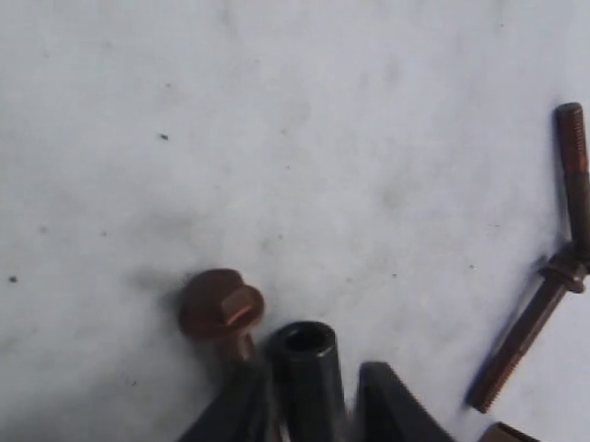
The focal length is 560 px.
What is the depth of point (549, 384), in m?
0.27
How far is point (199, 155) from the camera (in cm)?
12.8
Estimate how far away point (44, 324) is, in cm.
11.6
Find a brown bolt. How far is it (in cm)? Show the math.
Position in the image: (564, 274)
Edges: (466, 399), (577, 261)
Size in pixels = √((577 − 466)² + (399 − 261)²) = 177 px
Real size ≈ 7.1 cm
Distance from the camera = focal length × real size / size in pixels = 560 × 7.1 / 177 = 22.5 cm
